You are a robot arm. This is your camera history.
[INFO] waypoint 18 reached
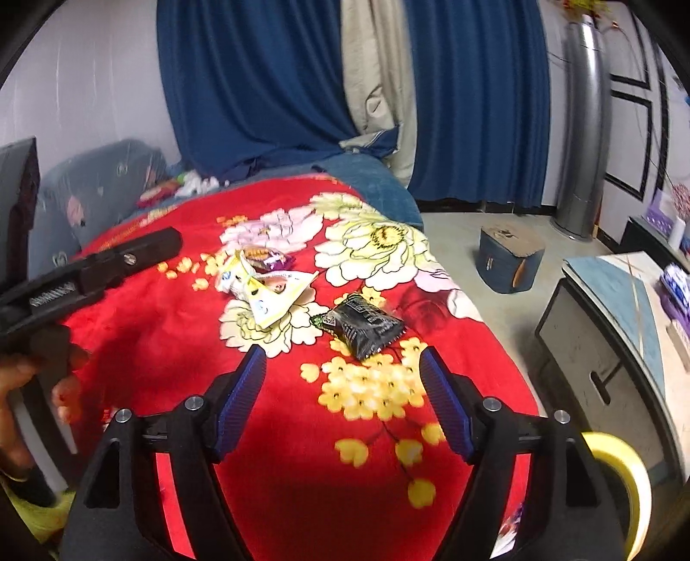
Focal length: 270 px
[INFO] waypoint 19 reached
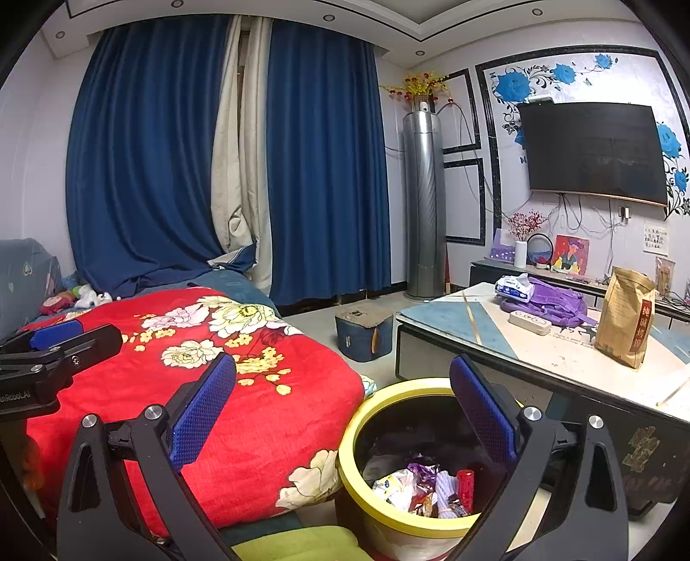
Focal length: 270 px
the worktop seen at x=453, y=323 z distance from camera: 81.2 centimeters.
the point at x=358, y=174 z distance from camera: 216.8 centimeters.
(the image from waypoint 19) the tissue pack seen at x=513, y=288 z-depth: 86.6 centimeters.
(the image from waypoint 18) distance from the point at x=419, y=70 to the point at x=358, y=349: 175.3 centimeters.
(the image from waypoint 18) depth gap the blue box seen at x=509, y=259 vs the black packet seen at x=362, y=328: 76.1 centimeters.
